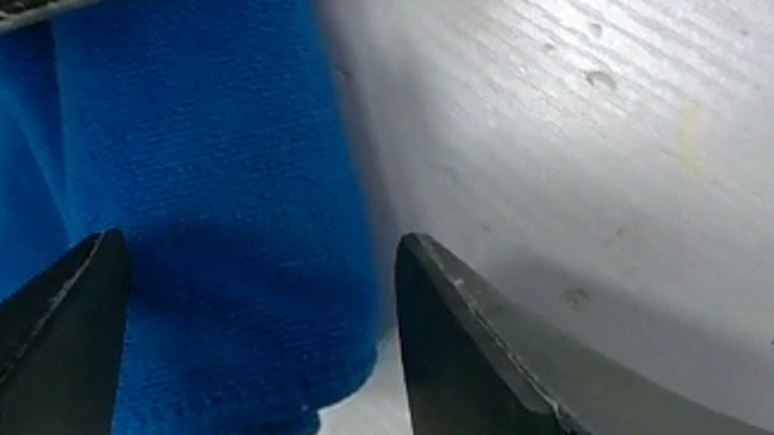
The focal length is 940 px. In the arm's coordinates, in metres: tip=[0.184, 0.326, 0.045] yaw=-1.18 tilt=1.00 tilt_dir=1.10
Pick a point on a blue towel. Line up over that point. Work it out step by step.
Blue towel: at (167, 115)
Where the gripper would land: (305, 242)
Gap right in the picture ≈ -0.019 m
Gap up in the picture ≈ 0.021 m
Picture right, in the arm's axes = (cos(yaw), sin(yaw)) = (cos(-1.18), sin(-1.18)) = (0.381, -0.925)
Picture up, in the arm's axes = (-sin(yaw), cos(yaw)) = (0.925, 0.381)
Move = gap right · picture right + gap up · picture up = -0.019 · (0.381, -0.925) + 0.021 · (0.925, 0.381) = (0.012, 0.026) m
New position = tip + move = (0.184, 0.326) + (0.012, 0.026) = (0.196, 0.352) m
Length of the move = √(0.012² + 0.026²) = 0.029 m
Lined up already (within 0.02 m)? 0.029 ≥ 0.02, so no
